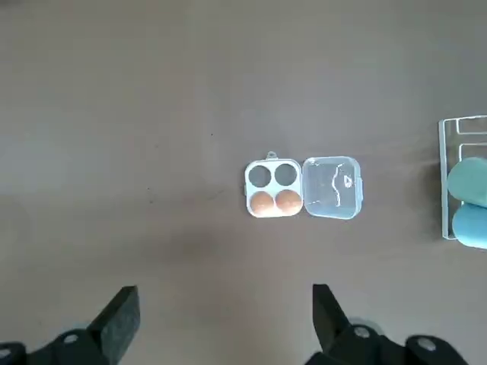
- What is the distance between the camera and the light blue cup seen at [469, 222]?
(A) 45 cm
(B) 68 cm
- A
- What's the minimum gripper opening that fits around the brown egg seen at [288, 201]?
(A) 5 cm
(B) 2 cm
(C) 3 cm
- A
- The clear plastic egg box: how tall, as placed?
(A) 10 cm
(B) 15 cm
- A
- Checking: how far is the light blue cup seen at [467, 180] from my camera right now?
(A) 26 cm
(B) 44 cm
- B
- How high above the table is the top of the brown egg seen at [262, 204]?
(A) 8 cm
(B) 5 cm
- B
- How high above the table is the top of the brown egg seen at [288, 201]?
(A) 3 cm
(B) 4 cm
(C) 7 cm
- B
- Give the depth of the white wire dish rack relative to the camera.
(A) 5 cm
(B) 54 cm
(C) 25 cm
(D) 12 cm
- B
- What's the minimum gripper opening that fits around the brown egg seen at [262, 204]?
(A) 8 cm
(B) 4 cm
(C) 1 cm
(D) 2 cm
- B
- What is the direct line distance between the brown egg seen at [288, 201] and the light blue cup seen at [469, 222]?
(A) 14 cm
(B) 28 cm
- B
